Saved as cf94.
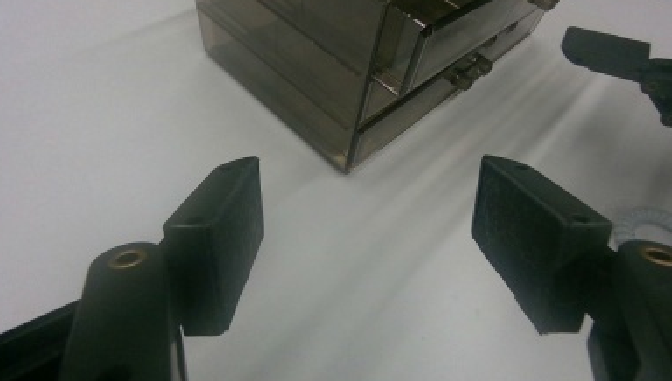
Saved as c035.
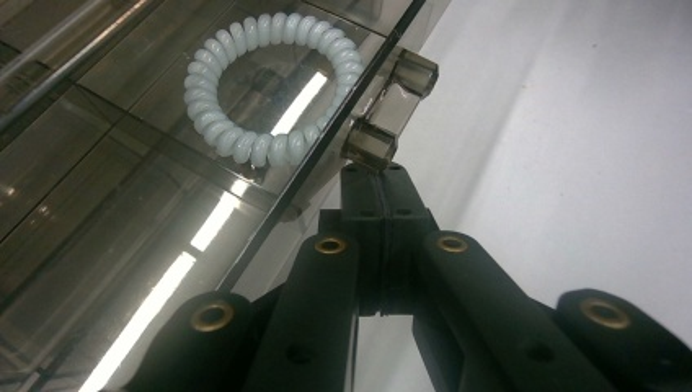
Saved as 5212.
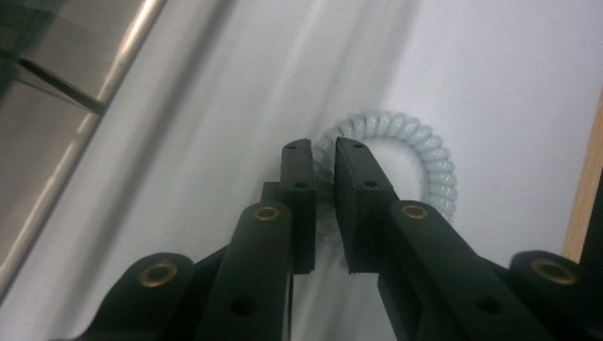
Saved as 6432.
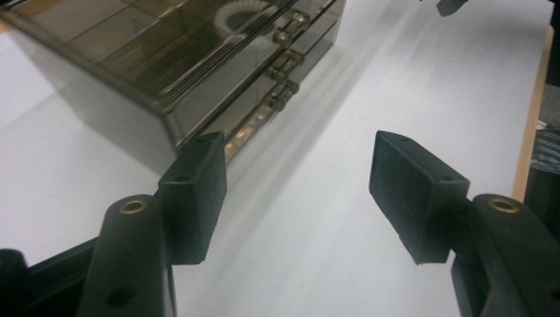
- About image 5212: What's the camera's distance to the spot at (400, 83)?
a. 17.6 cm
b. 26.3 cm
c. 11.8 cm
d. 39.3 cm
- c.
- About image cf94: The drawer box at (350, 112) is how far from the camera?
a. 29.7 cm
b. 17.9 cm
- b.
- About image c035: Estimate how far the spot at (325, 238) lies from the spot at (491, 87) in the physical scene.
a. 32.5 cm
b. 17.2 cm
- b.
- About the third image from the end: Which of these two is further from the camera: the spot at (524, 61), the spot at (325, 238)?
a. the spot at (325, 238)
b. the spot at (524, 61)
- b.
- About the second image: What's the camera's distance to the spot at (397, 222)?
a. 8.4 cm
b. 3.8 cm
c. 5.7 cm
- a.
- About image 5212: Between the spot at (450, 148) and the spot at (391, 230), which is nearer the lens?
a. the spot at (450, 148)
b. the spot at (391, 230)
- b.
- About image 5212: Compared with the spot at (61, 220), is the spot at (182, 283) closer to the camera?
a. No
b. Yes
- b.
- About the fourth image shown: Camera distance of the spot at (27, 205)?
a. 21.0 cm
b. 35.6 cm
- a.
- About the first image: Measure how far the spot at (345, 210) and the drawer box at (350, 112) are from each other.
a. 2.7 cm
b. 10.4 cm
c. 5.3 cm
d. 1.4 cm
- c.
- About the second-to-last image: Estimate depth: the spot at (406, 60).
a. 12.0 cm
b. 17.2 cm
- a.
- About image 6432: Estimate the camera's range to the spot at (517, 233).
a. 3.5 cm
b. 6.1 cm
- b.
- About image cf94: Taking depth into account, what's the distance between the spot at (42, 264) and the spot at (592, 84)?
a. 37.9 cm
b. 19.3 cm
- a.
